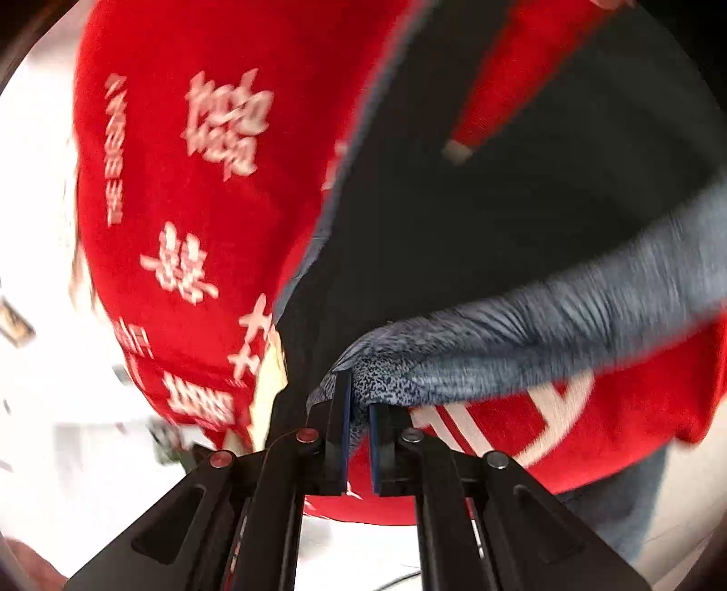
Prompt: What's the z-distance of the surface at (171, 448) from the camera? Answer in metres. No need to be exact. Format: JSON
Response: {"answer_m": 1.60}

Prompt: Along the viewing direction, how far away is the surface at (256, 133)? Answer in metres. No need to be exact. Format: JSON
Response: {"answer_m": 0.32}

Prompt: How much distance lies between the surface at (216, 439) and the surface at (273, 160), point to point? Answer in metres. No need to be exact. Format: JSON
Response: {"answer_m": 1.57}

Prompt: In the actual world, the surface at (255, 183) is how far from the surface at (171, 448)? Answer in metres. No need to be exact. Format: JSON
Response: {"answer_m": 2.14}

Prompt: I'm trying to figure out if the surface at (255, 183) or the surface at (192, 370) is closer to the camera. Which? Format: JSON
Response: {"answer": "surface at (255, 183)"}

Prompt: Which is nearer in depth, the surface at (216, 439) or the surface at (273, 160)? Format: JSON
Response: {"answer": "surface at (273, 160)"}

